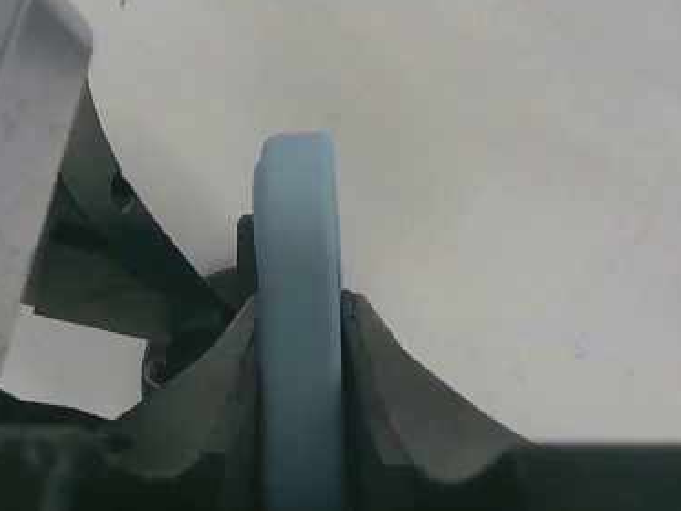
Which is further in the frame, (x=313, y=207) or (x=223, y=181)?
(x=223, y=181)

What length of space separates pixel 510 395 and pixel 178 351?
0.246 metres

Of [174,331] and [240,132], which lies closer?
[174,331]

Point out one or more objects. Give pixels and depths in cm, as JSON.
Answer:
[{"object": "pale-blue phone", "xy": [298, 327], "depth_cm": 10.9}]

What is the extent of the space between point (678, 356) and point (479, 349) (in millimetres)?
111

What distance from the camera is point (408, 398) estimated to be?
0.299 feet

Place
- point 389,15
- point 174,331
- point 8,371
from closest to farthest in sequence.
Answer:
point 174,331, point 8,371, point 389,15

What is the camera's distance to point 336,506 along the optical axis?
10.3cm

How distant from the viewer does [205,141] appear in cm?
38.3

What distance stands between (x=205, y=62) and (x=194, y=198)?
0.078 metres

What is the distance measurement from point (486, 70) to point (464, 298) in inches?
5.27

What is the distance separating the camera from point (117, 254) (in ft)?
0.470

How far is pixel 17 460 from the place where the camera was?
34 millimetres

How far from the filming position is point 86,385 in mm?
352

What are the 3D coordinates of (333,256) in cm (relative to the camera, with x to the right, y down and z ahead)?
(-0.1, 0.0, 11.3)

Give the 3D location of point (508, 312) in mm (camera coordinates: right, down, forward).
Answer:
(90, 31, 387)

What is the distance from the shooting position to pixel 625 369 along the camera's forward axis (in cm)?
38.9

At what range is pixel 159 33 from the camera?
390 mm
